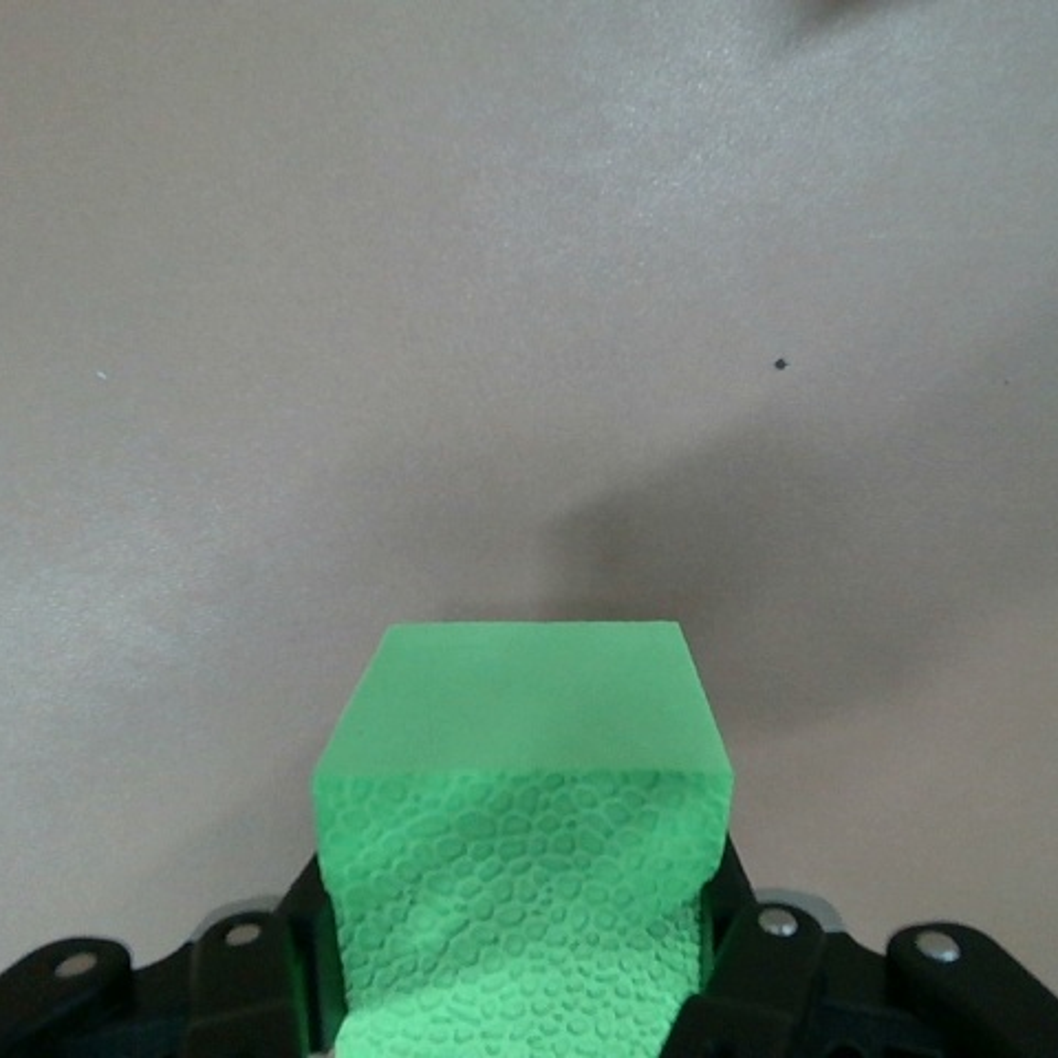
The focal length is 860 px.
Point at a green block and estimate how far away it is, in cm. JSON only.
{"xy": [525, 781], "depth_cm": 12.1}
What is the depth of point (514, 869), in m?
0.124
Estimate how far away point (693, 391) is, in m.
0.209
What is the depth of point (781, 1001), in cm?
9.3
